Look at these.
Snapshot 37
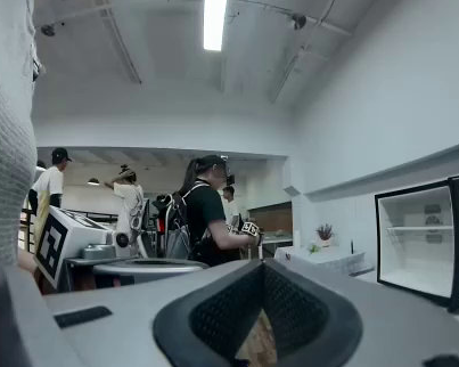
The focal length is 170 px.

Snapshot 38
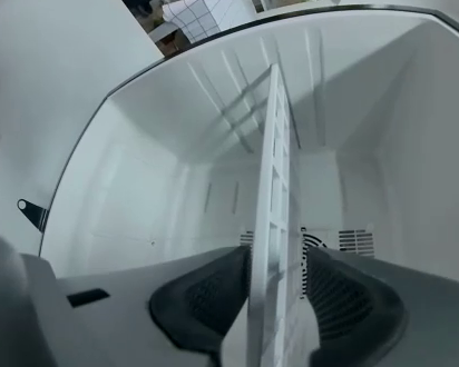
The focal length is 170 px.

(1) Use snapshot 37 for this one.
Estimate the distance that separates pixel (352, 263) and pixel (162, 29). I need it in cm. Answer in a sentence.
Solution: distance from pixel (352, 263) to pixel (162, 29) is roughly 333 cm
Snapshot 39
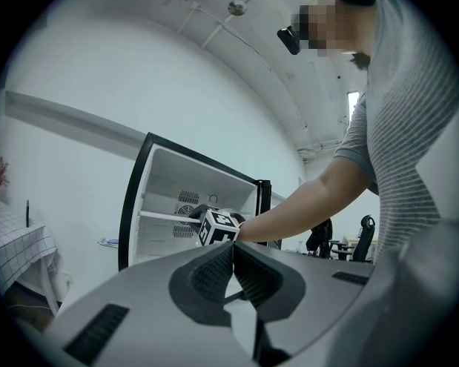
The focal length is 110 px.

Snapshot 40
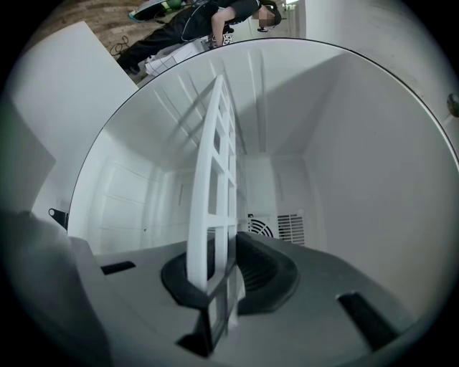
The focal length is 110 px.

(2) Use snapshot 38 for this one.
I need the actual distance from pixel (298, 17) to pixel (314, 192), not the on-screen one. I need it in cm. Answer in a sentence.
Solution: The distance of pixel (298, 17) from pixel (314, 192) is about 21 cm.
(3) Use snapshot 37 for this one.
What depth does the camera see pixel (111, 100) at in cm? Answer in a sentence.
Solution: Pixel (111, 100) sits 257 cm from the camera.
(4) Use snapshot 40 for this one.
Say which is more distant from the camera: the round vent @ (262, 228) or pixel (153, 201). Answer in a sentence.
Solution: Between the round vent @ (262, 228) and pixel (153, 201), the more distant from the lens is pixel (153, 201).
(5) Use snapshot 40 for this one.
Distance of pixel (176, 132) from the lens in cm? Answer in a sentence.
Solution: Pixel (176, 132) lies at roughly 16 cm from the camera.
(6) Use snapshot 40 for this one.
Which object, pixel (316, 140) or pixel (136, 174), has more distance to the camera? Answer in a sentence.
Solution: Between pixel (316, 140) and pixel (136, 174), the one lying at greater depth is pixel (136, 174).
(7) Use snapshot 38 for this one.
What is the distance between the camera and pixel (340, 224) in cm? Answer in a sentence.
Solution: Along the camera's viewing axis, pixel (340, 224) is 19 cm out.
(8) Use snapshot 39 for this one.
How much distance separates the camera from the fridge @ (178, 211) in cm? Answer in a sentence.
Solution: From where the picture was taken, the fridge @ (178, 211) is about 42 cm away.
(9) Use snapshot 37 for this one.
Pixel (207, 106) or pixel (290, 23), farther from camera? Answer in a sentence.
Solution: Seen from the camera, of pixel (207, 106) and pixel (290, 23) the further one is pixel (207, 106).
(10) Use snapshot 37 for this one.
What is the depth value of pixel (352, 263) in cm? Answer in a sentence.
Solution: From where the picture was taken, pixel (352, 263) is about 123 cm away.
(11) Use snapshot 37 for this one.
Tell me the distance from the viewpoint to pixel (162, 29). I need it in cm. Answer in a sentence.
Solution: Pixel (162, 29) lies at roughly 168 cm from the camera.
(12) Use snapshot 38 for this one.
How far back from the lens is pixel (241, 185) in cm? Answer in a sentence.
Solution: The z-distance from the camera to pixel (241, 185) is 28 cm.
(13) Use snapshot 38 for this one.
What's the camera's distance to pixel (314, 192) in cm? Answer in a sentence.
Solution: Pixel (314, 192) has a depth from the camera of 22 cm.
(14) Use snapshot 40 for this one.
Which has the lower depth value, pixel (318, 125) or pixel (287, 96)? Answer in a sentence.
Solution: Between pixel (318, 125) and pixel (287, 96), the one more in the foreground is pixel (287, 96).
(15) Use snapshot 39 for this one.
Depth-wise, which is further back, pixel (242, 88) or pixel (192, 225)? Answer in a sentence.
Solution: From the camera's viewpoint, the farther of pixel (242, 88) and pixel (192, 225) is pixel (242, 88).
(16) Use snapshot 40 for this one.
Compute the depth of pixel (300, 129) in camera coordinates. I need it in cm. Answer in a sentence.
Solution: As far as I can tell, pixel (300, 129) is 15 cm from the camera.
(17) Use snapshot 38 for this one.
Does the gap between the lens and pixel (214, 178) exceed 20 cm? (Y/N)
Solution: Y
